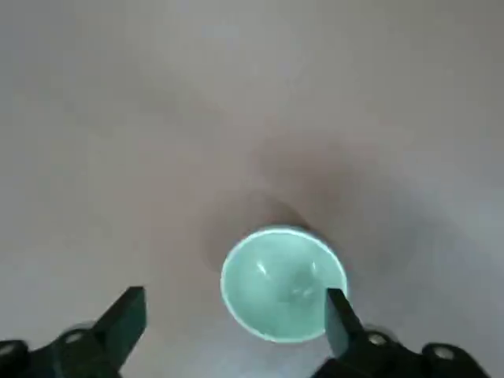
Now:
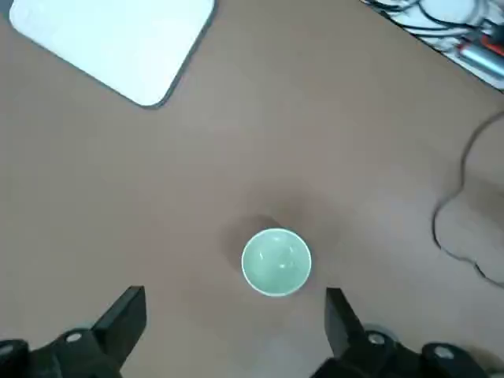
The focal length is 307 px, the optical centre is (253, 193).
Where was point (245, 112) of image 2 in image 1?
[273, 17]
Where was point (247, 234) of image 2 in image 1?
[247, 229]
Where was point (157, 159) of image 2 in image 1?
[118, 85]
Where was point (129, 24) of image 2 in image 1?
out of view
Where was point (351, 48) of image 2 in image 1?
out of view
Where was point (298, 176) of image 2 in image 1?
[348, 148]
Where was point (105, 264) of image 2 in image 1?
[38, 233]
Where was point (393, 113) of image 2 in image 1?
out of view
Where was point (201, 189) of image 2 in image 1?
[182, 145]
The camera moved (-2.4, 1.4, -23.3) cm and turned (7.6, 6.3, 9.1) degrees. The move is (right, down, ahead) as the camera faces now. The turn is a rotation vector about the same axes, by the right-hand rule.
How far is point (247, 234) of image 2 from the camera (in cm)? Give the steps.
Same point in image 1: (247, 229)
Lens distortion: small
With the camera's turn undone = (247, 229) rotated by (-7.6, -6.3, -9.1) degrees = (222, 275)
Disparity in y = 275 - 234 = 41 px
Pixels from centre = 275 - 193 = 82 px
Depth = (focal length × move down - pixels from centre × move ahead) / disparity = (307 × 1.4 - 82 × (-23.3)) / 41 = (429.8 - (-1910.6)) / 41 = 2340.4 / 41 = 57.1 cm
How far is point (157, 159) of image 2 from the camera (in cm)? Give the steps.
Same point in image 1: (118, 85)
Lens distortion: small
With the camera's turn undone = (118, 85) rotated by (-7.6, -6.3, -9.1) degrees = (68, 150)
Disparity in x = 68 - 157 = -89 px
Pixels from centre = 68 - 253 = -185 px
Depth = (focal length × move right - pixels from centre × move ahead) / disparity = (307 × (-2.4) - (-185) × (-23.3)) / (-89) = (-736.8 - 4310.5) / (-89) = -5047.3 / (-89) = 56.7 cm
